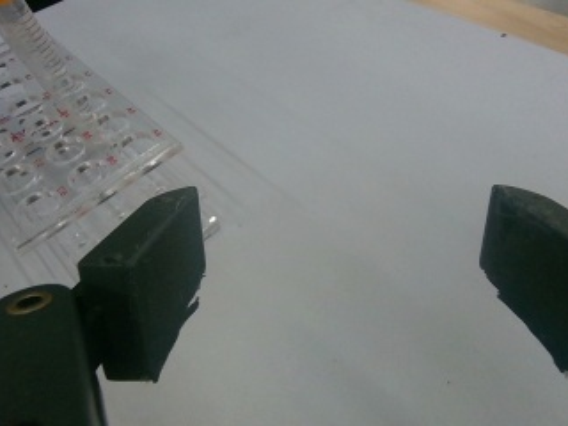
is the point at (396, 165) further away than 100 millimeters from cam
yes
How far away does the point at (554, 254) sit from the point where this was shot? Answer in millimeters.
72 millimeters
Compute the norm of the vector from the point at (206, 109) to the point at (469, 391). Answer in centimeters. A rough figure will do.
26 centimeters
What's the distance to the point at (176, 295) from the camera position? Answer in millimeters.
83 millimeters
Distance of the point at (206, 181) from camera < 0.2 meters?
no
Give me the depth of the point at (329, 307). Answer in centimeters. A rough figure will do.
20 centimeters
